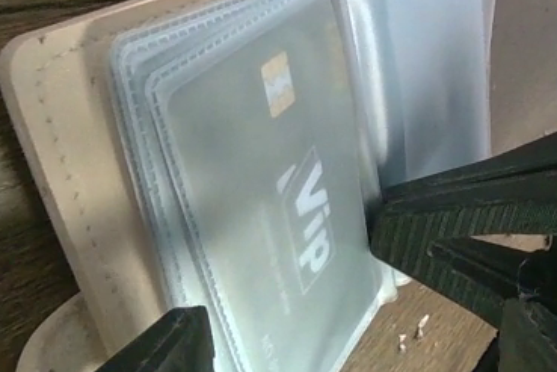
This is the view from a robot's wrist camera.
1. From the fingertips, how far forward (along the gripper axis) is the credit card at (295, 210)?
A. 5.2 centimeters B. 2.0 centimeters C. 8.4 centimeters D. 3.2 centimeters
D
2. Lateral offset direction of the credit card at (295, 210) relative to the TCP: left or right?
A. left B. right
A
